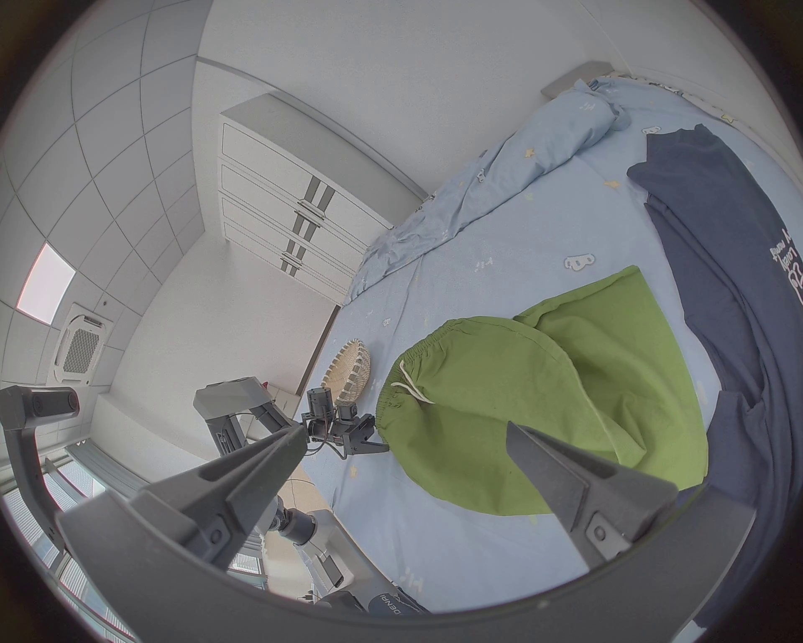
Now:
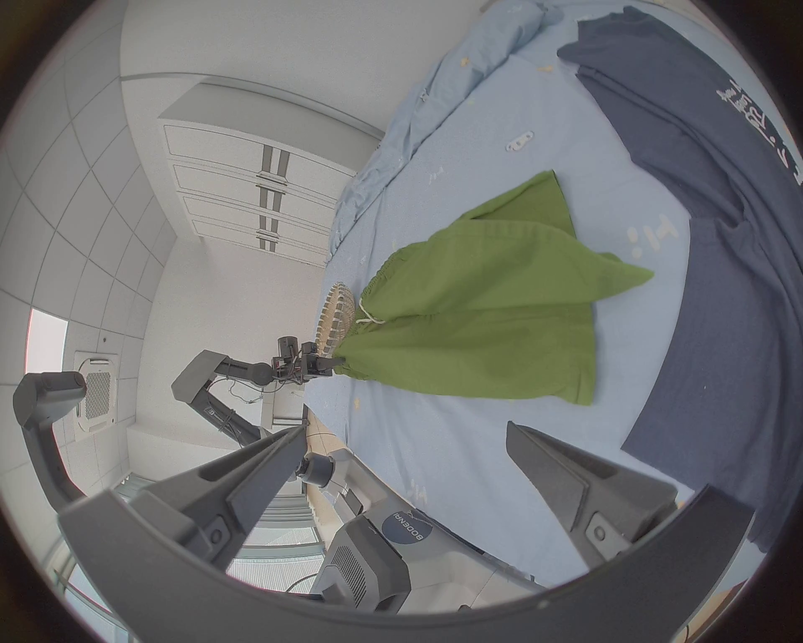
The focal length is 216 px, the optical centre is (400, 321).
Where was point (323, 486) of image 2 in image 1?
[299, 544]
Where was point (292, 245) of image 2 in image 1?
[314, 276]
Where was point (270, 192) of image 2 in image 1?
[306, 221]
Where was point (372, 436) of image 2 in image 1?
[366, 511]
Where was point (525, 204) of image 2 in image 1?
[581, 338]
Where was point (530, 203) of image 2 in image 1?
[586, 340]
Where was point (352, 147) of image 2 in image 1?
[394, 200]
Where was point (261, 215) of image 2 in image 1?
[291, 239]
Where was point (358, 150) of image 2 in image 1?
[398, 205]
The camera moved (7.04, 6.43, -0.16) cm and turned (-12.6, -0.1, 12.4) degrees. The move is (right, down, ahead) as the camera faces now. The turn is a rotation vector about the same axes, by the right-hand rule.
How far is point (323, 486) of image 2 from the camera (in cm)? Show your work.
In image 1: (299, 544)
Lens distortion: too large to triangulate
Estimated depth ≈ 46.7 cm
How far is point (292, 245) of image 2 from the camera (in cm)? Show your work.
In image 1: (314, 276)
Lens distortion: too large to triangulate
Estimated depth ≈ 211.9 cm
